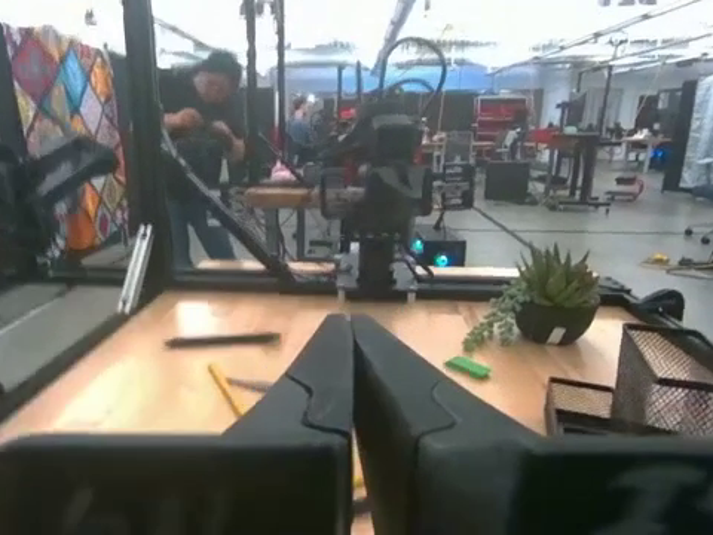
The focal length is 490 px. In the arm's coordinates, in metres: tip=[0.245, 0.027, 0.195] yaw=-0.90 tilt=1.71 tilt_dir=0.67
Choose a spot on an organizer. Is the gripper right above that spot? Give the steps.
Organizer: at (681, 391)
Going straight down, the gripper lands: below the image
Offset right in the image ≈ 0.238 m
Offset up in the image ≈ 0.184 m
Image right, in the arm's axes = (cos(yaw), sin(yaw)) = (cos(-0.90), sin(-0.90)) = (0.622, -0.783)
Image up, in the arm's axes = (-sin(yaw), cos(yaw)) = (0.783, 0.622)
Move = offset right × image right + offset up × image up = 0.238 × (0.622, -0.783) + 0.184 × (0.783, 0.622) = (0.292, -0.072) m
New position = tip + move = (0.245, 0.027) + (0.292, -0.072) = (0.537, -0.045) m
Distance to move = √(0.292² + (-0.072)²) = 0.301 m
Lined up (within 0.02 m)? 0.301 ≥ 0.02, so no
